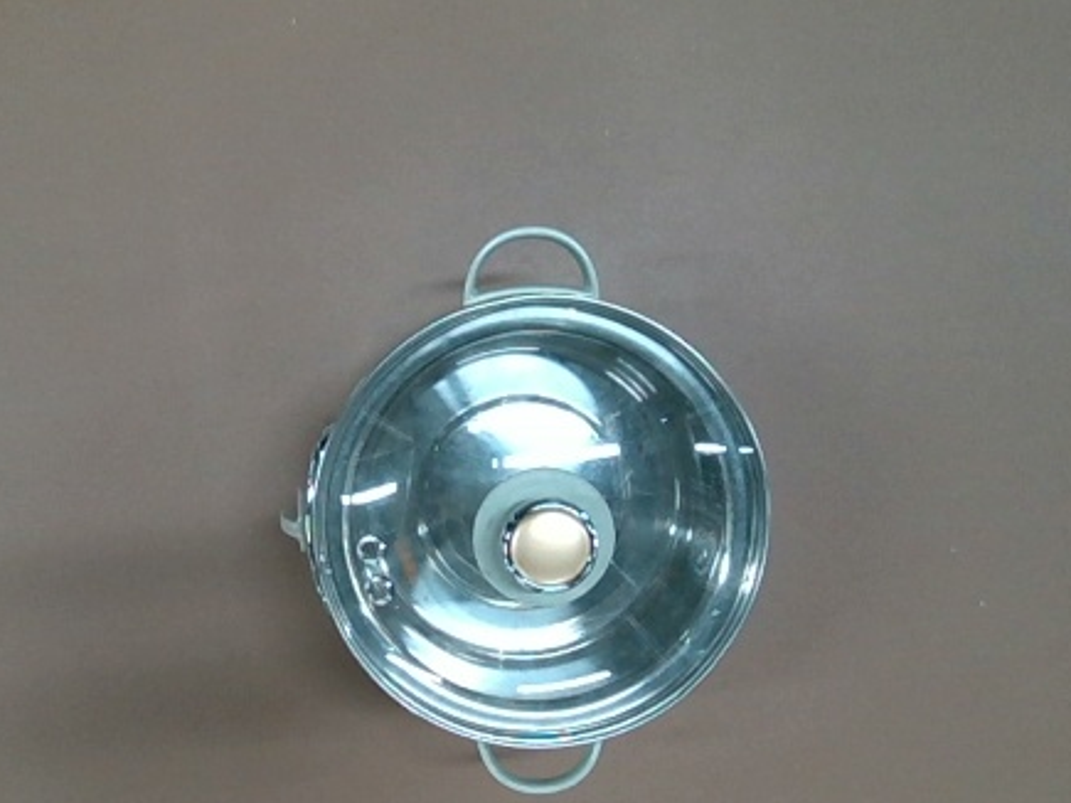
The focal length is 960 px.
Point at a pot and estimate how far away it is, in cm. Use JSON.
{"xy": [530, 523], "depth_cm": 45.5}
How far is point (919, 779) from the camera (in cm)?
65.3
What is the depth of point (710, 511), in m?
0.534
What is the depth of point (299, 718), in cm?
65.3
